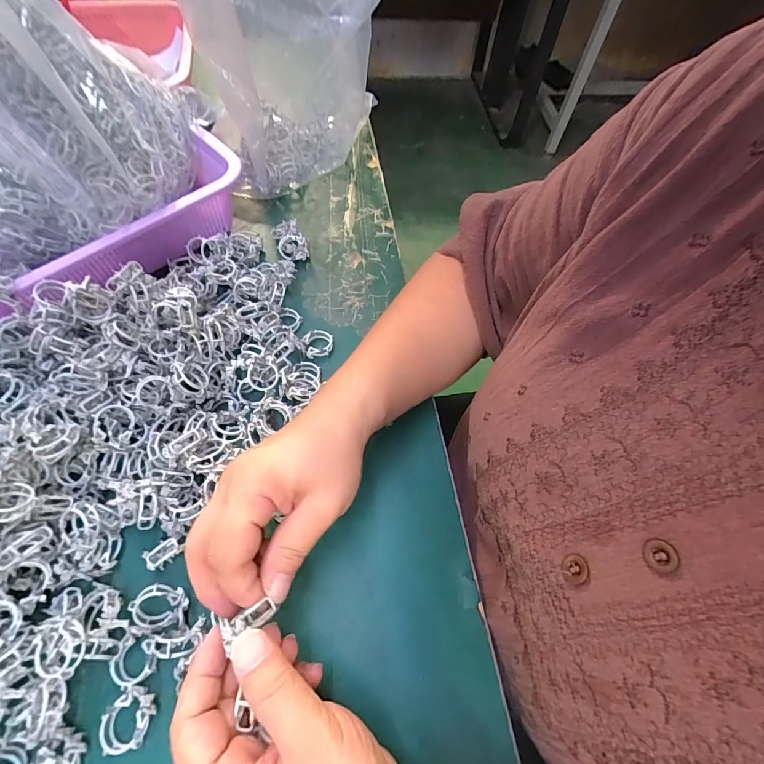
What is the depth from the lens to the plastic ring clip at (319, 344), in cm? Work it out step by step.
Edges: (301, 341), (333, 341)
Physical size across the line of sight ≈ 2.9 cm
Apparent size = 333 - 301 = 32 px
Focal length ≈ 400 px
Distance from the camera = focal length × physical size / apparent size = 400 × 2.9 / 32 = 36.2 cm
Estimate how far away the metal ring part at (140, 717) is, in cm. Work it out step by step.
Edges: (141, 685), (109, 755)
Physical size across the line of sight ≈ 4.4 cm
Apparent size = √((141 - 109)² + (755 - 685)²) = 77 px
Distance from the camera = focal length × physical size / apparent size = 400 × 4.4 / 77 = 22.9 cm
